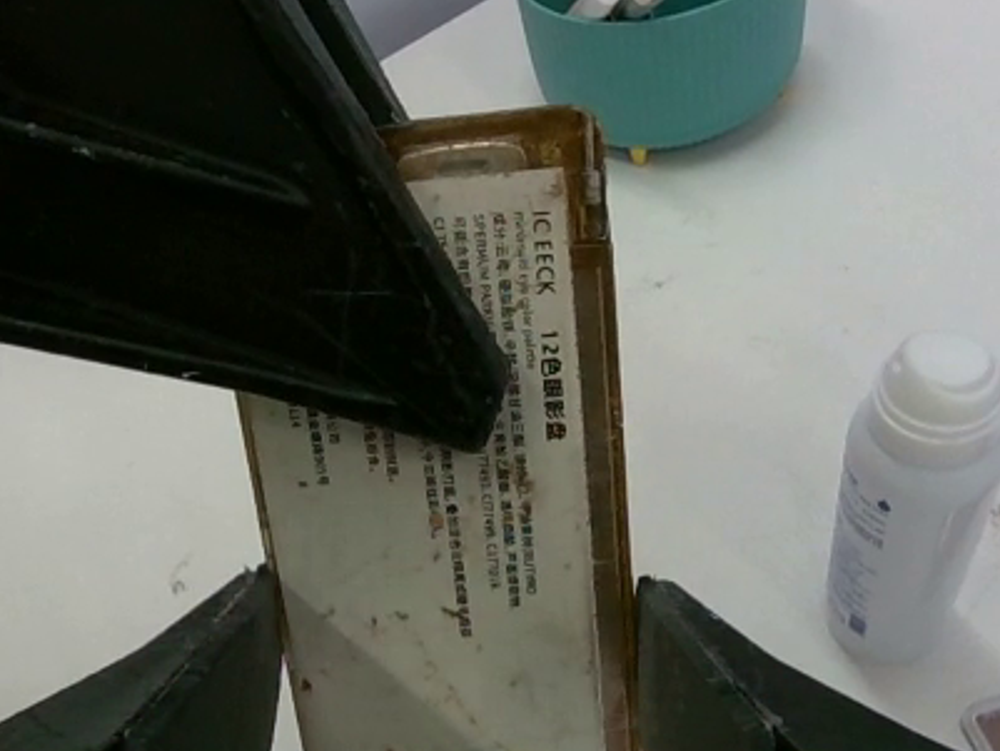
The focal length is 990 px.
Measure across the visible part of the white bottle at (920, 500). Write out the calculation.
True size ≈ 4.4 cm
Endpoints: (843, 471), (983, 524)
Apparent size = √((983 - 843)² + (524 - 471)²) = 150 px
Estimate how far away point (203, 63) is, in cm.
10.9
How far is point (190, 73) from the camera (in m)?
0.109
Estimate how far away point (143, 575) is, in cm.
46.9
